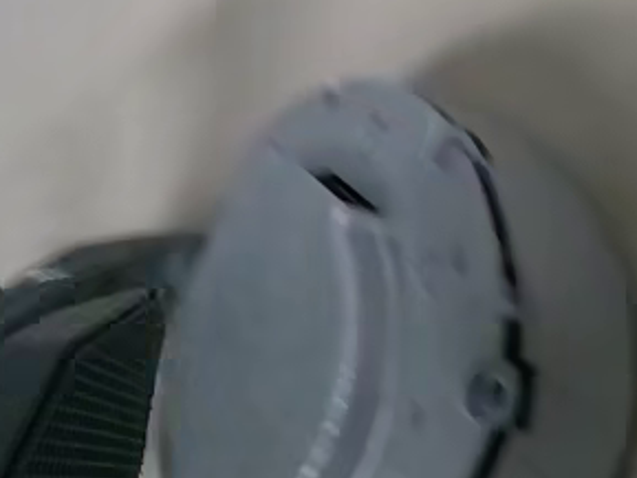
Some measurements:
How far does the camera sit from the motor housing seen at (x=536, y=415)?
107 mm
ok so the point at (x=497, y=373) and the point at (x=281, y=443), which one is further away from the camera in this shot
the point at (x=281, y=443)
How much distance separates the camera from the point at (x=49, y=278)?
174 mm
